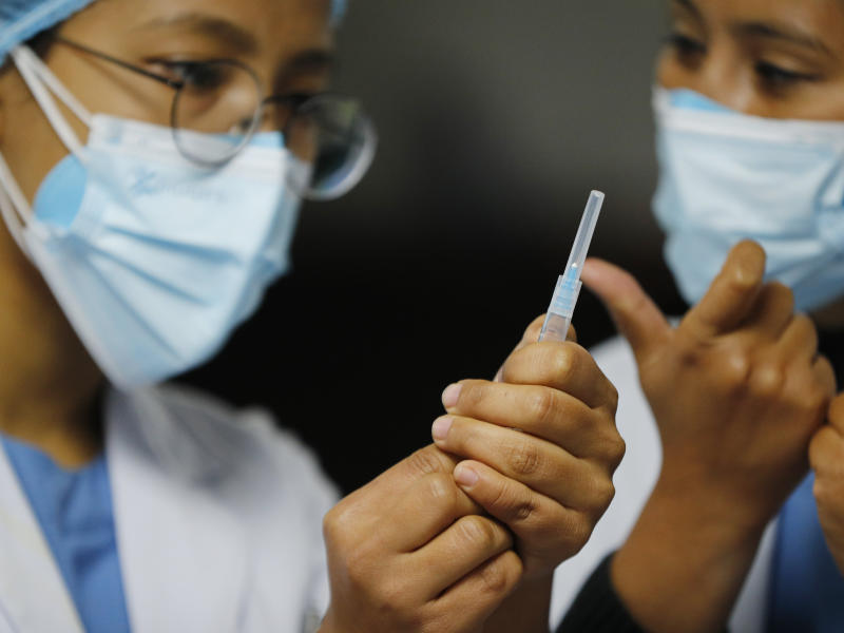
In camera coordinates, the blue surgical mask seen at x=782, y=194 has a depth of 68.2 cm.
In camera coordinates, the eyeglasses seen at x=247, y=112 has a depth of 66.8 cm.
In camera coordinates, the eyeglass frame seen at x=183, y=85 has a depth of 65.2 cm.
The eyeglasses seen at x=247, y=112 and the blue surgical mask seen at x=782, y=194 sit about 24.2 cm from each other.
